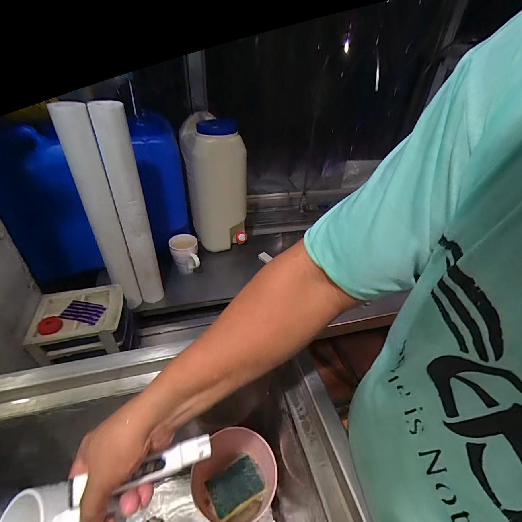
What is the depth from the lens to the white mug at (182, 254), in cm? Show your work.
Opposite edges: (184, 233), (184, 274)
True size parallel to the image plane ≈ 13.1 cm
Apparent size = 274 − 233 = 41 px
Focal length ≈ 290 px
Depth = focal length × true size ÷ apparent size = 290 × 13.1 ÷ 41 = 92.7 cm
